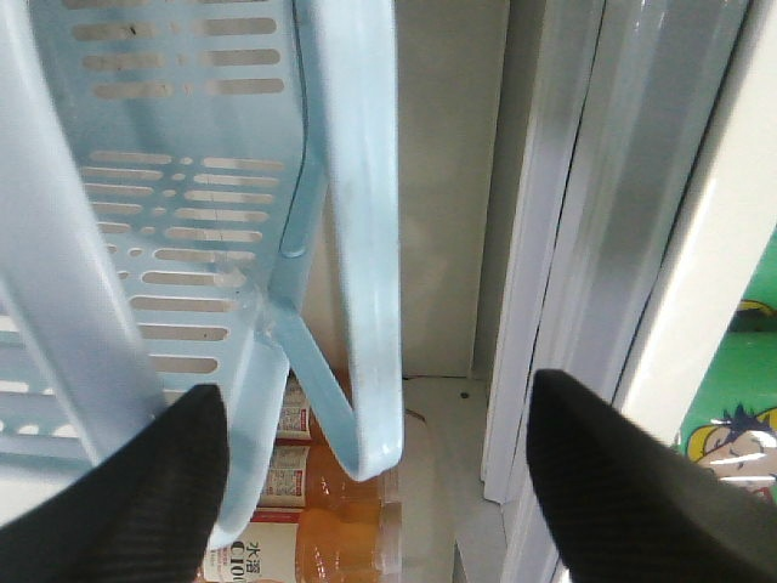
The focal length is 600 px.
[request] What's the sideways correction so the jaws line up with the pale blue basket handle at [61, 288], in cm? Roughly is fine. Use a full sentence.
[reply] The arm's lateral step to align the jaws with the pale blue basket handle at [61, 288] is 6 cm to the left.
